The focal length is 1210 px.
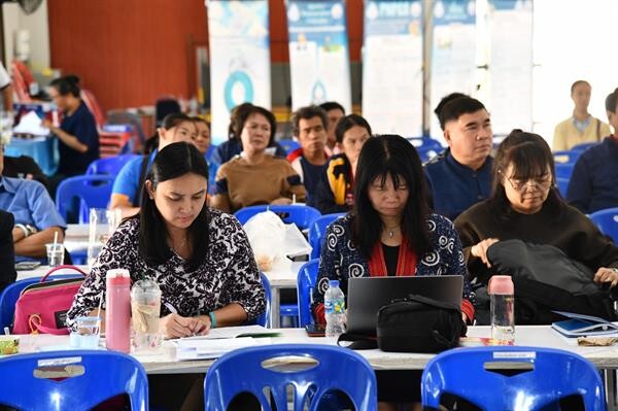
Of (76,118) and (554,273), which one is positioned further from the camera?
(76,118)

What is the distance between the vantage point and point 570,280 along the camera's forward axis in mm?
4445

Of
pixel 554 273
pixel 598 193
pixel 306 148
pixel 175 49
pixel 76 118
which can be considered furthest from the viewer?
pixel 175 49

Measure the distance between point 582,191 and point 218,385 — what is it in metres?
4.21

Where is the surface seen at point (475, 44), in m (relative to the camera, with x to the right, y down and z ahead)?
(1.69, -1.63, 12.35)

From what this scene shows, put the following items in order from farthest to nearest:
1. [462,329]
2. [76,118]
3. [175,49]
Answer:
[175,49] → [76,118] → [462,329]

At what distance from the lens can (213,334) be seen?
12.8 ft

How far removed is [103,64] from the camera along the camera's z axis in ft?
61.4

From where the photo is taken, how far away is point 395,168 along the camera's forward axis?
4.12 metres

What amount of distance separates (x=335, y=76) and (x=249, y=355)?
930 centimetres

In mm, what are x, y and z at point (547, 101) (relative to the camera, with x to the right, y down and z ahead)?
(2554, -1114, 13008)

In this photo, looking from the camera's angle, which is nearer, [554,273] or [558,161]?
[554,273]

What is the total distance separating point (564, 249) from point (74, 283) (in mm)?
1890

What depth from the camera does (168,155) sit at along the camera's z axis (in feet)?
13.2

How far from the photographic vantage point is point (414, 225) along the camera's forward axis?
13.6 ft

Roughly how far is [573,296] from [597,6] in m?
8.64

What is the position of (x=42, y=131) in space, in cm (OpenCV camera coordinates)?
(-254, -71, 1157)

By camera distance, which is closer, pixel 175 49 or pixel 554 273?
pixel 554 273

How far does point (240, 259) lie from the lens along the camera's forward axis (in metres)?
4.16

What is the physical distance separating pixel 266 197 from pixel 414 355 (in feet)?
13.0

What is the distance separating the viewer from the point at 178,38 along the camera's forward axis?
18672 mm

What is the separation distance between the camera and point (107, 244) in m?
4.03

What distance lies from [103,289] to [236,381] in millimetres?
1000
